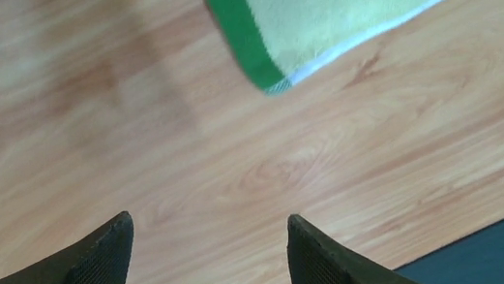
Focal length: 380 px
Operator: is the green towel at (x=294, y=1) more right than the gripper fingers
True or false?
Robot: true
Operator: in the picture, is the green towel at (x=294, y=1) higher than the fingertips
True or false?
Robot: True.
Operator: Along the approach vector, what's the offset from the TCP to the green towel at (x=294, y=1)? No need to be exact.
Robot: 8 centimeters forward.
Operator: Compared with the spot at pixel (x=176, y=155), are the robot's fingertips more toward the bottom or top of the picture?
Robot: Bottom.
